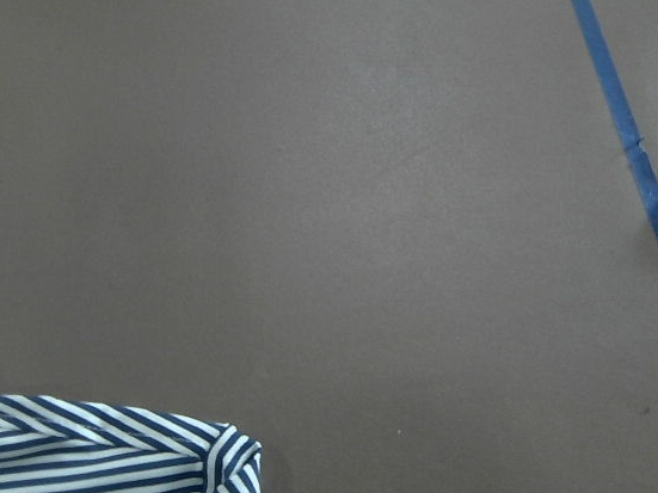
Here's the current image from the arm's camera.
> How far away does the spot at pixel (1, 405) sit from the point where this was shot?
0.23 m
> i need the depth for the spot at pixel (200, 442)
0.23 m
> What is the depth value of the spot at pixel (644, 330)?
0.25 m
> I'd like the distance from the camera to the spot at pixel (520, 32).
0.31 m
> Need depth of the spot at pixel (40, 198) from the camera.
0.28 m
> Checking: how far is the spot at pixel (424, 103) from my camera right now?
0.29 m
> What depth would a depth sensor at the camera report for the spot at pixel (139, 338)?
0.25 m
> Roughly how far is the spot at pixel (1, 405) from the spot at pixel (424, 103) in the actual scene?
0.25 m
